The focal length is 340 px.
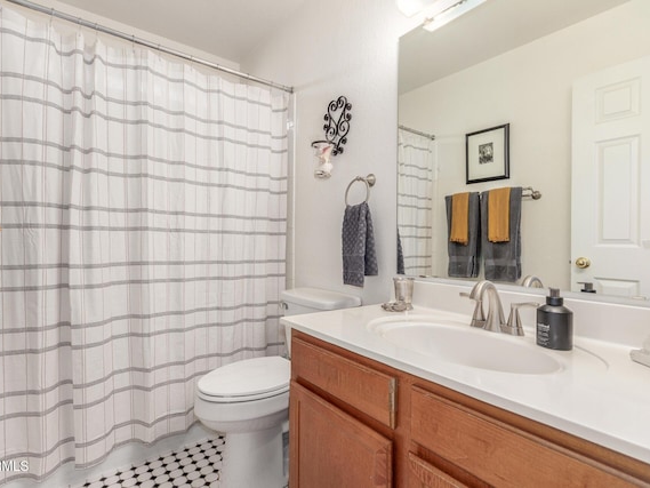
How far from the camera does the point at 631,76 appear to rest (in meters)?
0.88

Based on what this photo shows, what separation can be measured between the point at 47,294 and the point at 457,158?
171cm

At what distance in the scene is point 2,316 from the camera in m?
1.26

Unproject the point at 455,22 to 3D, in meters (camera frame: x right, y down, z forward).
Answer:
(0.49, -0.83, 1.27)

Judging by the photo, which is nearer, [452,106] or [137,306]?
[452,106]

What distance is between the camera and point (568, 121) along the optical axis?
988mm

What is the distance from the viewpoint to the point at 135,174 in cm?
155

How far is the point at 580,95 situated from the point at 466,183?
40cm

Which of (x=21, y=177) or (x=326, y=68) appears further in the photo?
(x=326, y=68)

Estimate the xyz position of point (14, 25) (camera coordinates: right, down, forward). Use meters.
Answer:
(-1.20, -0.84, 1.25)

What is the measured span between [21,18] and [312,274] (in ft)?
5.47

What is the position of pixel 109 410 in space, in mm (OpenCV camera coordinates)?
(-972, 750, 1474)

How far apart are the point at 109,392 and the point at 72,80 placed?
4.49 feet

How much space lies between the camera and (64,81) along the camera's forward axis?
1393mm

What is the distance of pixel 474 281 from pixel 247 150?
136cm

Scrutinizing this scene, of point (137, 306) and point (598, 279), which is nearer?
point (598, 279)

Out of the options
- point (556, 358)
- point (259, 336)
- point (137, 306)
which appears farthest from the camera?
point (259, 336)

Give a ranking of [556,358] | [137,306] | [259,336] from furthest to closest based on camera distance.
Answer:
[259,336] > [137,306] > [556,358]

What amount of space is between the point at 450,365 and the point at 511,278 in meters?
0.53

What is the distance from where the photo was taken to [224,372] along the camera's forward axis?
1443 millimetres

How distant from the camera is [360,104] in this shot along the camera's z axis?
1613 millimetres

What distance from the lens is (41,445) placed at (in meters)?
1.32

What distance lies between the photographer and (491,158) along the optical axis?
1.18 metres
